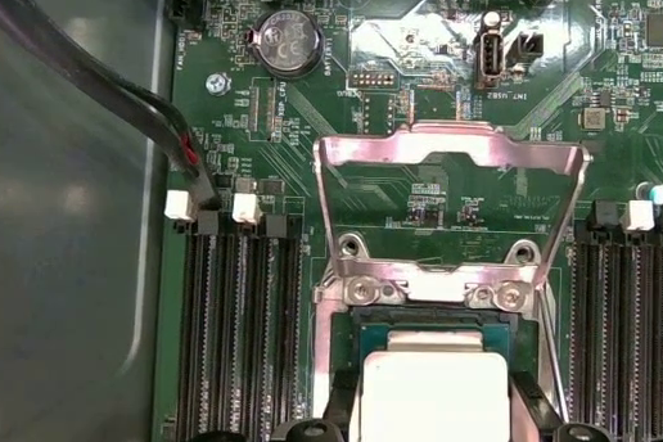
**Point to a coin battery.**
(284, 41)

